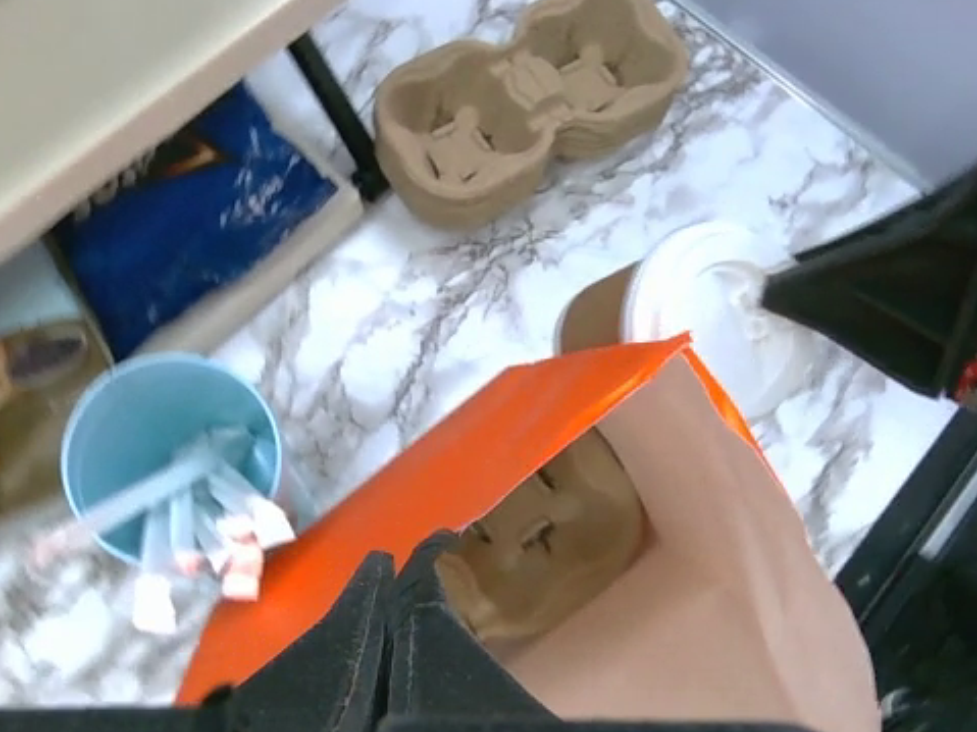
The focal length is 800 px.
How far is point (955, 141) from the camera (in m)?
0.61
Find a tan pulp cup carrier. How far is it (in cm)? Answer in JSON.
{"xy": [476, 115], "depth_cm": 55.9}
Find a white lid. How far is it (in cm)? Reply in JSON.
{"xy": [698, 284], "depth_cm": 32.1}
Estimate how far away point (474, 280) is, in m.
0.58
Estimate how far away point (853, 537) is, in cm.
55.2
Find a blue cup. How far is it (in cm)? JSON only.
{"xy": [145, 406], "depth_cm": 42.3}
